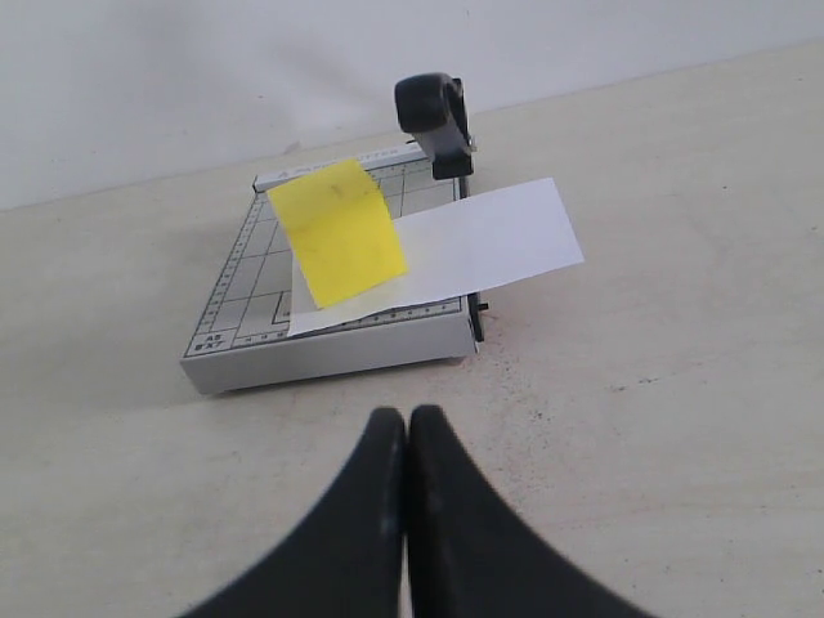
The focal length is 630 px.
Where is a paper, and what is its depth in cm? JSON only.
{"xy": [332, 213], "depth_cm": 36.2}
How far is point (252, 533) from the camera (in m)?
0.32
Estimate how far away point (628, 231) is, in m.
0.44
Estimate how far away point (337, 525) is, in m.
0.08
